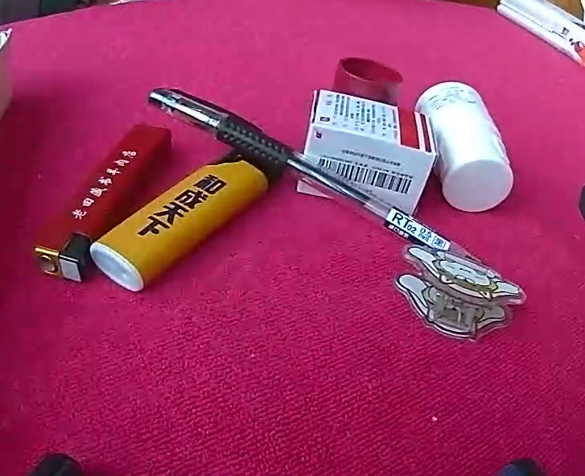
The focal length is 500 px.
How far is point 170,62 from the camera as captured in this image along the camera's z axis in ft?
0.910

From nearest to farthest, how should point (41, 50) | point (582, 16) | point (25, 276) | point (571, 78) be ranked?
1. point (25, 276)
2. point (41, 50)
3. point (571, 78)
4. point (582, 16)

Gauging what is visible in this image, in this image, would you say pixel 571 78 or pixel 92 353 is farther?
pixel 571 78

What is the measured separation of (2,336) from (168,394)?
5.6 cm

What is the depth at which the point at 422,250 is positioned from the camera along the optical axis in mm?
167

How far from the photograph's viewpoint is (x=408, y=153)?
180mm

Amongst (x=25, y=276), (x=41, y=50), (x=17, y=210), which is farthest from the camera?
(x=41, y=50)

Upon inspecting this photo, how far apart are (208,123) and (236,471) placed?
0.128m

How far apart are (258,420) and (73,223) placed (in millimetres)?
87

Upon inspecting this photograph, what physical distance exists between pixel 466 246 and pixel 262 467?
0.123 m

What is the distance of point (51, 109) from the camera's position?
0.226 meters

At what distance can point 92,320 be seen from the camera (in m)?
0.139

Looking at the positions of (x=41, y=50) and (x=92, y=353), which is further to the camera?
(x=41, y=50)

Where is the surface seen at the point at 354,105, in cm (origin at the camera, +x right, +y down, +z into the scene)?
(2.4, -5.3, 19.3)

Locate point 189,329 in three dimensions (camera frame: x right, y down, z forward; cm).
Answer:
(-3.0, 2.6, 14.2)

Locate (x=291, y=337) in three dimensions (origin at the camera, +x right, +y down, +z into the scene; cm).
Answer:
(0.0, 2.9, 14.6)

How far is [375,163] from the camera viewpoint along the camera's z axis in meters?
0.184

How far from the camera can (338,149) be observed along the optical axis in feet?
0.600

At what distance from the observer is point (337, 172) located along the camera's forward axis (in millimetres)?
189

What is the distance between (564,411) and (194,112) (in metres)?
0.174

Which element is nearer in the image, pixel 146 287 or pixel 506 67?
pixel 146 287

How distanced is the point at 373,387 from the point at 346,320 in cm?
2.5

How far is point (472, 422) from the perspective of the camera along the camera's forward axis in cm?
13.3
